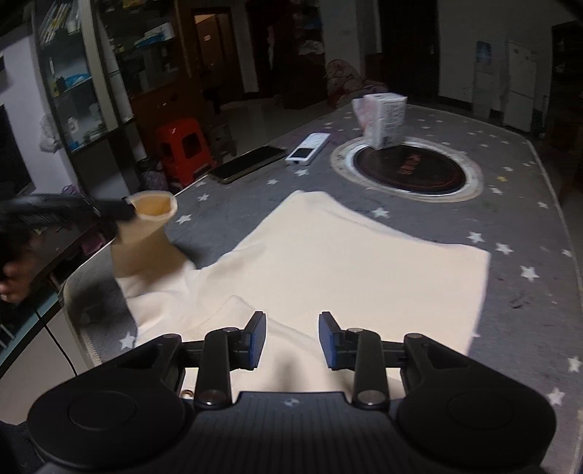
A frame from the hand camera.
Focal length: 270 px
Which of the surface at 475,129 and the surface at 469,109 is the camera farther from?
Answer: the surface at 469,109
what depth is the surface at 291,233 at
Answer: about 330 millimetres
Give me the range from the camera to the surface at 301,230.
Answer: about 332 millimetres
